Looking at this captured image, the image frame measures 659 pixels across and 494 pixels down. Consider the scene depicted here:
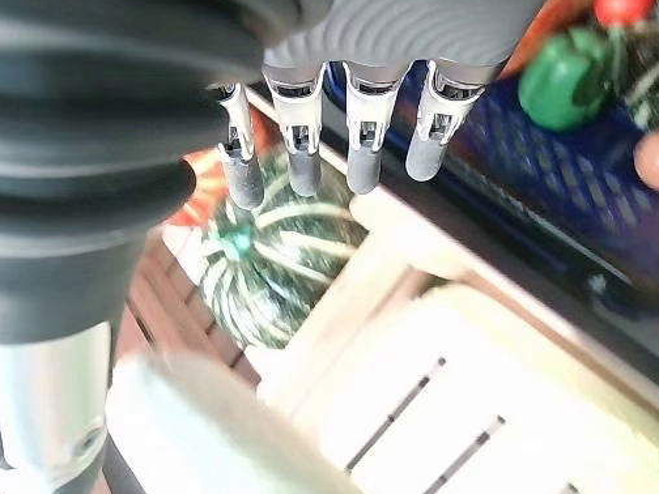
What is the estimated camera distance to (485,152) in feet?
1.558

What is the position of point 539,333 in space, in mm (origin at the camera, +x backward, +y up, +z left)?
(-311, -68, -163)

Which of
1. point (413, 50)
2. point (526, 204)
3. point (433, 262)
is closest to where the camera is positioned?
point (413, 50)

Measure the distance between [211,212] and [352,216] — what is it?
7.68 inches

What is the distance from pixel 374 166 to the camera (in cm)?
18.4

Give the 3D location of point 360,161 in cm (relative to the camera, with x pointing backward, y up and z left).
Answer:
(-18.0, 3.6, -1.3)

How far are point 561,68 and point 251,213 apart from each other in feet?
1.140

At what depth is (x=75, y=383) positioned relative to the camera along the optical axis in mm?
61

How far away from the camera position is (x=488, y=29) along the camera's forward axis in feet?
0.265

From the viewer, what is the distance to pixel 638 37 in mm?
408

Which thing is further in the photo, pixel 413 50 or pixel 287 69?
pixel 287 69

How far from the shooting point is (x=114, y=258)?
59 millimetres

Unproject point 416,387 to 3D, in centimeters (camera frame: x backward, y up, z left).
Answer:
(-45.7, -16.2, -10.0)

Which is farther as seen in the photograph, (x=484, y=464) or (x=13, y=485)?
(x=484, y=464)

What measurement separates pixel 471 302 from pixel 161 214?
0.333 meters

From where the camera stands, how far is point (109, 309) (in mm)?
62

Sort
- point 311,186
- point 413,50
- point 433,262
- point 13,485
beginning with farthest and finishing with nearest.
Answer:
point 433,262 > point 311,186 > point 413,50 > point 13,485

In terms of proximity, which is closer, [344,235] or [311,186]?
[311,186]

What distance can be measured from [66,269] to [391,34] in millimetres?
67

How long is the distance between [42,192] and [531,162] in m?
0.489

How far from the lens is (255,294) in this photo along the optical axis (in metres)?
0.418

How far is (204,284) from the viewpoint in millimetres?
482

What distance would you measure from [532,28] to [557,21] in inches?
1.39
